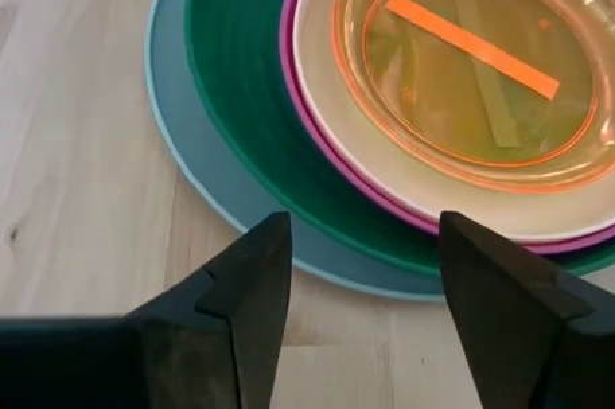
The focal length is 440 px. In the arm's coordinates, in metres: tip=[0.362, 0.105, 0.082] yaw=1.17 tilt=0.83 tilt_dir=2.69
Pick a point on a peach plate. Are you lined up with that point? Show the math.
Peach plate: pixel (337, 127)
Going straight down, the gripper lands at: (334, 303)
Offset right in the picture: about -0.003 m
Offset up in the picture: about 0.063 m
Picture right, in the arm's axes = (cos(yaw), sin(yaw)) = (cos(1.17), sin(1.17)) = (0.390, 0.921)
Picture up, in the arm's axes = (-sin(yaw), cos(yaw)) = (-0.921, 0.390)
Move = offset right * picture right + offset up * picture up = -0.003 * (0.390, 0.921) + 0.063 * (-0.921, 0.390) = (-0.059, 0.022) m
Target = tip + move = (0.362, 0.105) + (-0.059, 0.022) = (0.303, 0.127) m
Distance to move = sqrt((-0.059)^2 + 0.022^2) = 0.063 m
Lined up (within 0.02 m)? 0.063 >= 0.02, so no
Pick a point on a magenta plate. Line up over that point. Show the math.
Magenta plate: pixel (295, 100)
Going straight down, the gripper lands at: (334, 303)
Offset right in the picture: about -0.020 m
Offset up in the picture: about 0.073 m
Picture right, in the arm's axes = (cos(yaw), sin(yaw)) = (cos(1.17), sin(1.17)) = (0.390, 0.921)
Picture up, in the arm's axes = (-sin(yaw), cos(yaw)) = (-0.921, 0.390)
Move = offset right * picture right + offset up * picture up = -0.020 * (0.390, 0.921) + 0.073 * (-0.921, 0.390) = (-0.075, 0.010) m
Target = tip + move = (0.362, 0.105) + (-0.075, 0.010) = (0.287, 0.115) m
Distance to move = sqrt((-0.075)^2 + 0.010^2) = 0.076 m
Already lined up (within 0.02 m)? 0.076 >= 0.02, so no
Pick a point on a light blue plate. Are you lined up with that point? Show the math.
Light blue plate: pixel (183, 139)
Going straight down, the gripper lands at: (334, 303)
Offset right in the picture: about -0.069 m
Offset up in the picture: about 0.065 m
Picture right, in the arm's axes = (cos(yaw), sin(yaw)) = (cos(1.17), sin(1.17)) = (0.390, 0.921)
Picture up, in the arm's axes = (-sin(yaw), cos(yaw)) = (-0.921, 0.390)
Move = offset right * picture right + offset up * picture up = -0.069 * (0.390, 0.921) + 0.065 * (-0.921, 0.390) = (-0.087, -0.038) m
Target = tip + move = (0.362, 0.105) + (-0.087, -0.038) = (0.275, 0.067) m
Distance to move = sqrt((-0.087)^2 + (-0.038)^2) = 0.095 m
Lined up (within 0.02 m)? 0.095 >= 0.02, so no
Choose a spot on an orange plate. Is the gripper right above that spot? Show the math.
Orange plate: pixel (499, 53)
Going straight down, the gripper lands at: (334, 303)
Offset right in the picture: about 0.081 m
Offset up in the picture: about 0.119 m
Picture right, in the arm's axes = (cos(yaw), sin(yaw)) = (cos(1.17), sin(1.17)) = (0.390, 0.921)
Picture up, in the arm's axes = (-sin(yaw), cos(yaw)) = (-0.921, 0.390)
Move = offset right * picture right + offset up * picture up = 0.081 * (0.390, 0.921) + 0.119 * (-0.921, 0.390) = (-0.078, 0.121) m
Target = tip + move = (0.362, 0.105) + (-0.078, 0.121) = (0.284, 0.226) m
Distance to move = sqrt((-0.078)^2 + 0.121^2) = 0.144 m
Lined up (within 0.02 m)? 0.144 >= 0.02, so no
